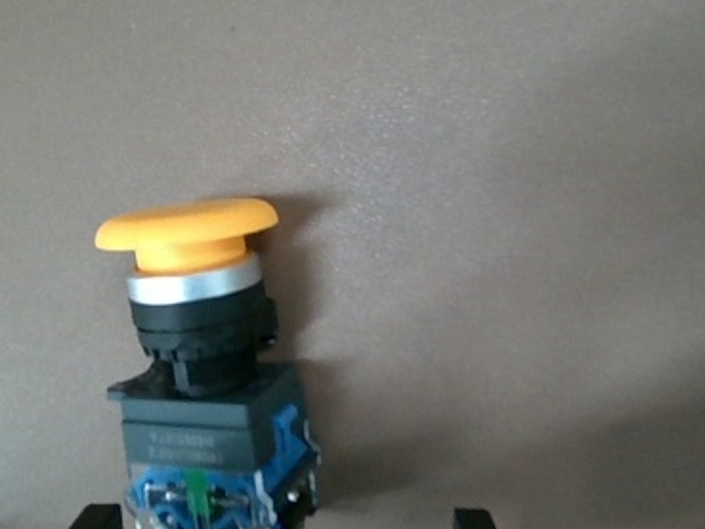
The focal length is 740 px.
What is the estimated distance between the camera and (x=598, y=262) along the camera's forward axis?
15.5 cm

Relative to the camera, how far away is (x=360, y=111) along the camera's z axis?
167mm

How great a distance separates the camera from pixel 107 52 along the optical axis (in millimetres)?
187

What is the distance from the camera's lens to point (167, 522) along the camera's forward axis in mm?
163

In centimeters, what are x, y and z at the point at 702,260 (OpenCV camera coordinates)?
(7.0, -0.1, 14.9)

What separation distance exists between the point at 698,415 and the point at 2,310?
0.594ft

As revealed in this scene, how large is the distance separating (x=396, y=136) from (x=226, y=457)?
7.9 cm

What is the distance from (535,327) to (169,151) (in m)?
0.10

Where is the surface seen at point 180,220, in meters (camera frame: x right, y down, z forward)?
(-0.036, -0.009, 0.152)

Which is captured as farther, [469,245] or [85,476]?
[85,476]

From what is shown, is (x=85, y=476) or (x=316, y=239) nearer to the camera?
(x=316, y=239)

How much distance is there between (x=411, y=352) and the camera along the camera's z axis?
171 millimetres

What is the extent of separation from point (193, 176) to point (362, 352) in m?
0.06

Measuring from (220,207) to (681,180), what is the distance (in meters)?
0.10

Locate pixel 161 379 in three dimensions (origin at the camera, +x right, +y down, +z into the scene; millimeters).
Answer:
(-43, 26, 165)

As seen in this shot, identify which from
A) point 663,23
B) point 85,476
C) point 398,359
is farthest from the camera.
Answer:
point 85,476

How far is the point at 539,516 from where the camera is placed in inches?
6.53

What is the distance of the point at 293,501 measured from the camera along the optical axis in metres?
0.17

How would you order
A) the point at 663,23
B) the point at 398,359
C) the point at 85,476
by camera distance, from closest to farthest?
the point at 663,23, the point at 398,359, the point at 85,476

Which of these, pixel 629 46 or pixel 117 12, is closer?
pixel 629 46

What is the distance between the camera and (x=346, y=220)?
172mm

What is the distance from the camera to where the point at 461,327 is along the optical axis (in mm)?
166

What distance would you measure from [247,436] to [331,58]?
86 millimetres
